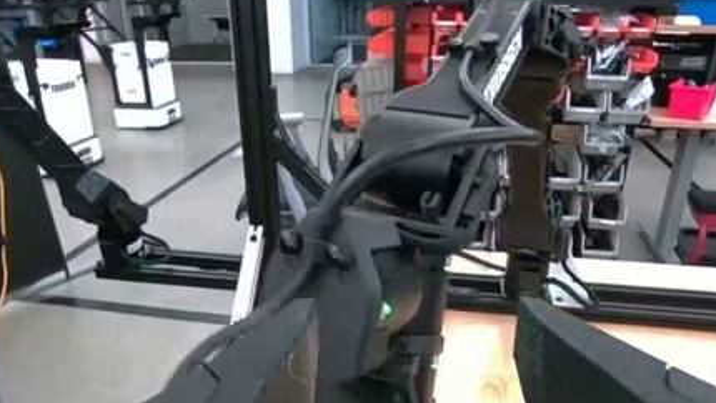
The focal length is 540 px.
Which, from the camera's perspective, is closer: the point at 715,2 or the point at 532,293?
the point at 532,293

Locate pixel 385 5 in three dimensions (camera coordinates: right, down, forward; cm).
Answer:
(12.8, -90.2, 253.2)

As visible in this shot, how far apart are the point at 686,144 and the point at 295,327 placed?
2.71 metres

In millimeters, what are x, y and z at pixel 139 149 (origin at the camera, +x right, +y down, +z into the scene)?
(-1692, -403, 4191)

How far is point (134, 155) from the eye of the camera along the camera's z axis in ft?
13.27

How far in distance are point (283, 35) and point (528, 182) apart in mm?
4997

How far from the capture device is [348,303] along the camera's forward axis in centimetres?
22.3

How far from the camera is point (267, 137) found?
68.2 cm

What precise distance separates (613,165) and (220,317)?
1678mm

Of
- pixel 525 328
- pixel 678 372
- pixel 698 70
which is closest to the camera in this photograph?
pixel 678 372

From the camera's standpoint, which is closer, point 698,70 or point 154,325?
point 154,325

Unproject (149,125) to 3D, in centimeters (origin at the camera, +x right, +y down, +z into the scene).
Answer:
(-181.6, -65.6, 472.5)

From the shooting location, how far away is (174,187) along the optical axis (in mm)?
3374

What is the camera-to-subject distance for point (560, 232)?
68.2 cm

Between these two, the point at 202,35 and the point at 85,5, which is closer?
the point at 85,5

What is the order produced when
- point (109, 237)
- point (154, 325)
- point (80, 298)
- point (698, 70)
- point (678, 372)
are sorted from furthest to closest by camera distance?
point (698, 70) → point (80, 298) → point (154, 325) → point (109, 237) → point (678, 372)

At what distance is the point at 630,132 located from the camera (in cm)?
210.4

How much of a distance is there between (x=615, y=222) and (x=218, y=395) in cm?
241.9

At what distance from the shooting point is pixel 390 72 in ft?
8.56

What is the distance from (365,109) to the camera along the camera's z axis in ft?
9.00

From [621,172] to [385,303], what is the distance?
2.19 metres

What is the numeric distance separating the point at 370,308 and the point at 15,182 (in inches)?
99.24

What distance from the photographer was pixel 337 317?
0.23 meters
